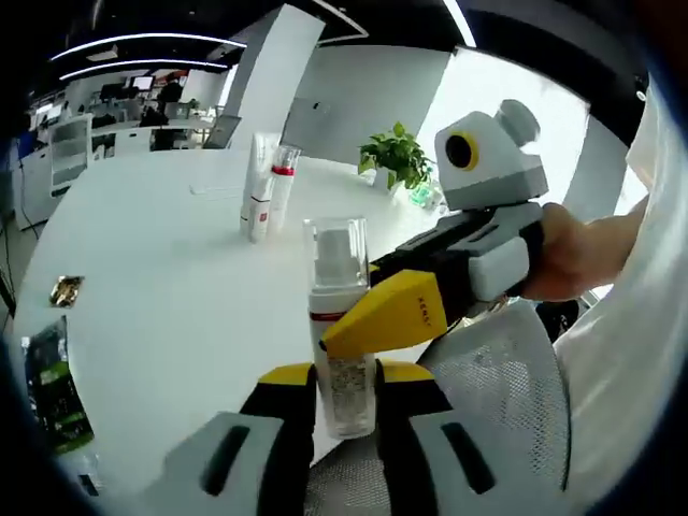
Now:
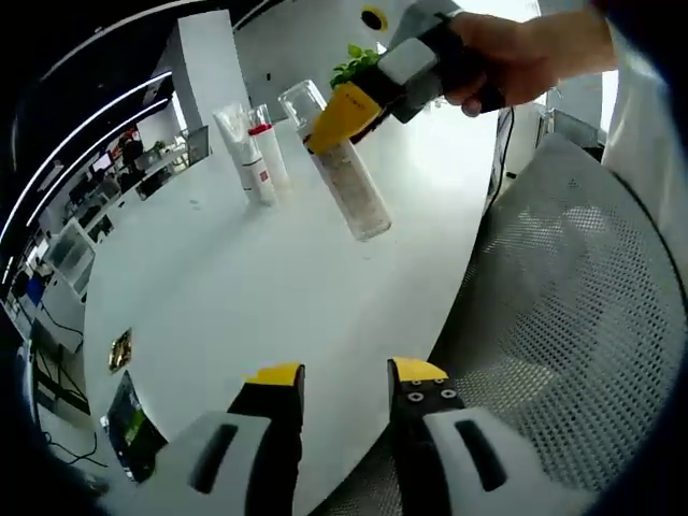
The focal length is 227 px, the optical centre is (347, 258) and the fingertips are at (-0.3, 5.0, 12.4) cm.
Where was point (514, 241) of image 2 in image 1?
[451, 368]
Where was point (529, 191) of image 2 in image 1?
[485, 335]
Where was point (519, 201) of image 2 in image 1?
[472, 339]
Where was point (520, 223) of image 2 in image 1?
[464, 357]
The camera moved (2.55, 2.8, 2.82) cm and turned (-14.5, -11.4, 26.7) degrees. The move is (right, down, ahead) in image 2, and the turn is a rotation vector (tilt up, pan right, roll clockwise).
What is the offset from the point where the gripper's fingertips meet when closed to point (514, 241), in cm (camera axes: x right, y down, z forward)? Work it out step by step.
In image 1: (451, 368)
Lens distortion: too large to triangulate
Depth by eye: about 18.8 cm
Right of the camera: about 17.2 cm
Down from the camera: about -1.7 cm
From the fingertips = (right, down, depth) - fingertips = (17.2, -1.7, 18.8) - (-0.3, 5.0, 12.4) = (17.5, -6.7, 6.4) cm
Between the fingers? no
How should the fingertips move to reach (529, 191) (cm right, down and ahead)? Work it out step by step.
In image 1: (485, 335)
Lens distortion: too large to triangulate
Depth by eye: about 19.1 cm
Right of the camera: about 21.0 cm
Down from the camera: about -7.6 cm
From the fingertips = (right, down, depth) - fingertips = (21.0, -7.6, 19.1) - (-0.3, 5.0, 12.4) = (21.3, -12.6, 6.7) cm
Between the fingers? no
